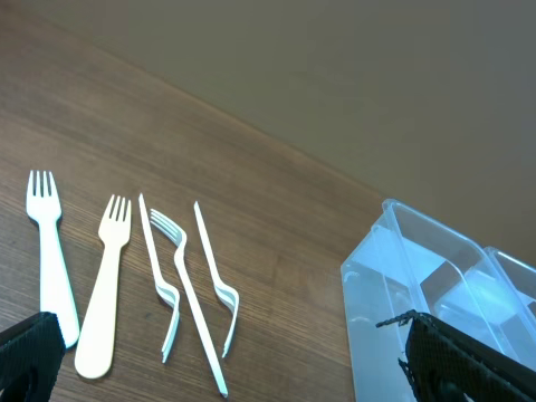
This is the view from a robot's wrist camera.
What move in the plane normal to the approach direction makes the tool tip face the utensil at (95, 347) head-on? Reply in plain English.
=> 9.1 centimetres left and 11.5 centimetres down to line up with the utensil at (95, 347).
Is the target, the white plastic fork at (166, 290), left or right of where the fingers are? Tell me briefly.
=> Looks like left.
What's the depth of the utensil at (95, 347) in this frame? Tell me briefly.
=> Around 23.4 centimetres.
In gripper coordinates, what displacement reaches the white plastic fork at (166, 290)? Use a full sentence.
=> Move the gripper 5.5 centimetres left, 11.8 centimetres down and 15.7 centimetres forward.
